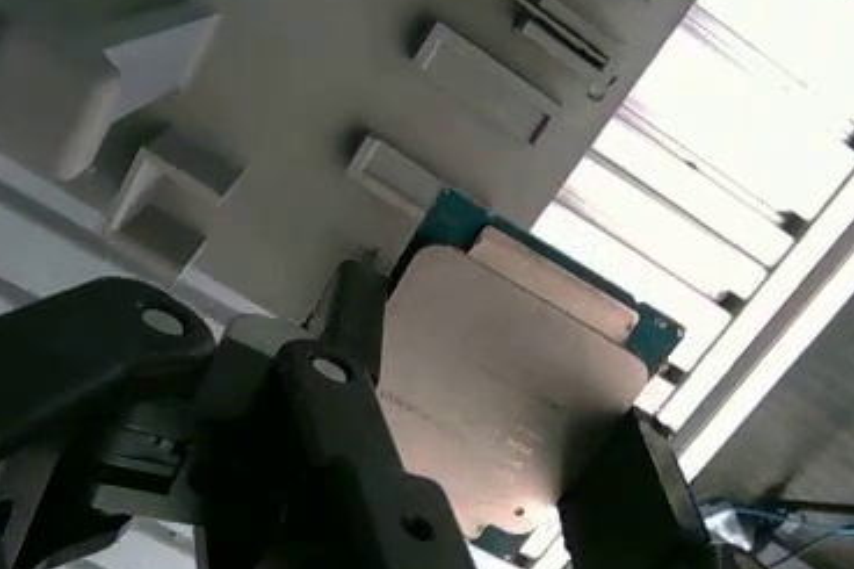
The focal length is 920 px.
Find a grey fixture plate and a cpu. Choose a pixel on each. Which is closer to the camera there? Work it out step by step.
Grey fixture plate: at (274, 12), depth ≈ 33.3 cm
Cpu: at (511, 386), depth ≈ 14.4 cm
Comparison: 14.4 < 33.3
Answer: cpu
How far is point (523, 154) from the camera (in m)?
0.353
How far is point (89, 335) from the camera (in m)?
0.096
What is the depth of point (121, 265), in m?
0.384
